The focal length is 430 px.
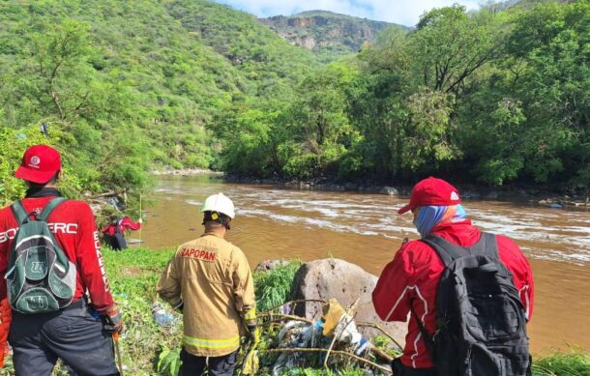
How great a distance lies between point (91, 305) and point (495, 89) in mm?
33356

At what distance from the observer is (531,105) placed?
91.0 ft

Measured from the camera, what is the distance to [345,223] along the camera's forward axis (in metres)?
19.0

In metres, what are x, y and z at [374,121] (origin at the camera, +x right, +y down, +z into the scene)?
(6.89, -5.76, 37.03)

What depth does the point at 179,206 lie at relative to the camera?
25047mm

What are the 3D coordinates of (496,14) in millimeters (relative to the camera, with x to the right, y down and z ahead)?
(22516, -19330, 47875)

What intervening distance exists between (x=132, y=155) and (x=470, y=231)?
53.9 feet

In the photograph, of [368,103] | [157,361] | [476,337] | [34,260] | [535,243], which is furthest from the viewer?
[368,103]

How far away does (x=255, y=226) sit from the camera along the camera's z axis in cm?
1839

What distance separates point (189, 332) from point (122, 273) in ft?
19.3

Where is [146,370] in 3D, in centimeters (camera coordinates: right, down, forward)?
(-155, 191, 448)

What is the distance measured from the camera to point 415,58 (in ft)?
117

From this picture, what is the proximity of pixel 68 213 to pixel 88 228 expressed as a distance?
0.15m

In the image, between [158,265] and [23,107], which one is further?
[23,107]

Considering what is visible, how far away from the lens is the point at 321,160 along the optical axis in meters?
42.6

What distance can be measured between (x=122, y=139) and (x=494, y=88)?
26635 mm

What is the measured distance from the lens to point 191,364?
3084 mm

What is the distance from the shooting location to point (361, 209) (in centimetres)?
2381

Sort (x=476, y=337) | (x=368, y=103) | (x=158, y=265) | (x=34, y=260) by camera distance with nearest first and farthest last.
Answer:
(x=476, y=337), (x=34, y=260), (x=158, y=265), (x=368, y=103)

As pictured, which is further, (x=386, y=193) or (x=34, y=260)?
(x=386, y=193)

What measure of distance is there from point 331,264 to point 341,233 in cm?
1159

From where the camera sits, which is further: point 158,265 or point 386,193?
point 386,193

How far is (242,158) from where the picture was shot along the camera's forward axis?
53.2 meters
